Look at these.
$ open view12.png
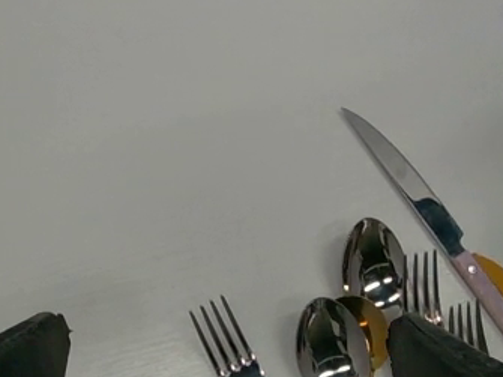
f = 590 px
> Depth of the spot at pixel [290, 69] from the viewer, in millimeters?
402 mm
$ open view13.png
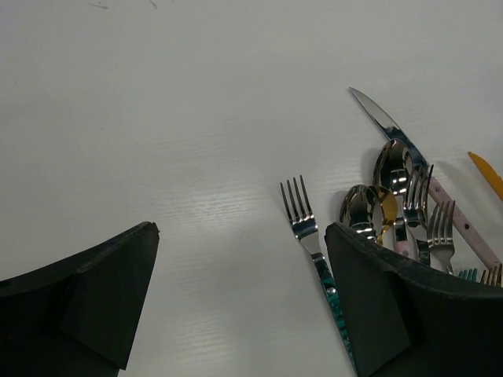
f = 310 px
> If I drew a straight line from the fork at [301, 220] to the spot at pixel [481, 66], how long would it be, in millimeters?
253 mm
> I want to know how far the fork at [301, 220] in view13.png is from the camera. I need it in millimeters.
293 mm
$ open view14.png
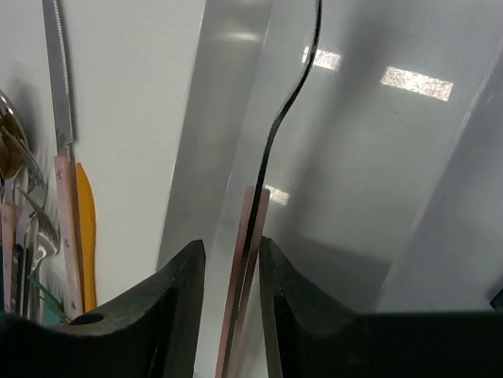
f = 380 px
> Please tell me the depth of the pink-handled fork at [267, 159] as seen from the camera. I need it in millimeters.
147 mm
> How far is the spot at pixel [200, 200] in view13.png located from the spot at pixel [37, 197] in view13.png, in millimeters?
154 mm
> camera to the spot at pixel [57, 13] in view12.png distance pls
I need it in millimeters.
403 mm
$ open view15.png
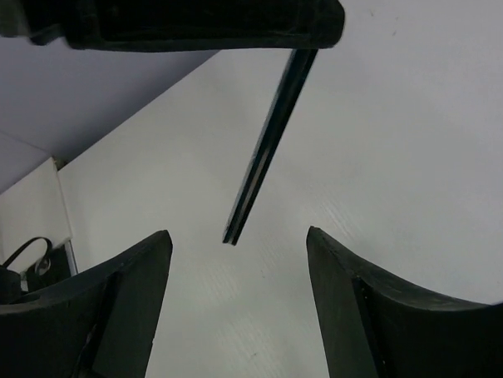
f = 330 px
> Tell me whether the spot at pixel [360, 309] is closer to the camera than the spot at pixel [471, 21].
Yes
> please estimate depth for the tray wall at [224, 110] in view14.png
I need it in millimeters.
161 mm
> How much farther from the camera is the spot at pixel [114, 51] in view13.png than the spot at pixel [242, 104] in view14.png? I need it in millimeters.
149 mm
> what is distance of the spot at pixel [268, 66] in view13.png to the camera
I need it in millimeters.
309 mm
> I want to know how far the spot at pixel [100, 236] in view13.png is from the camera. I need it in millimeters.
286 mm
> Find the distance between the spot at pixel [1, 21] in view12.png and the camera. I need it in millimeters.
397 mm
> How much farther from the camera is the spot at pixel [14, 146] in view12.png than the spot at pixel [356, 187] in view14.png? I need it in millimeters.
236 mm
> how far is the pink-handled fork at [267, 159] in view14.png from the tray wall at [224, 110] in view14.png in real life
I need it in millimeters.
31 mm
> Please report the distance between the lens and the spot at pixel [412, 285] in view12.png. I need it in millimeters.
350 mm
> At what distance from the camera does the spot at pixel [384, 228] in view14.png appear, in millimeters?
128 mm
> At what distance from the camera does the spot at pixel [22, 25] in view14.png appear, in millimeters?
243 mm
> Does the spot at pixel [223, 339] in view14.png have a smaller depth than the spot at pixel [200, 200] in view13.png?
Yes
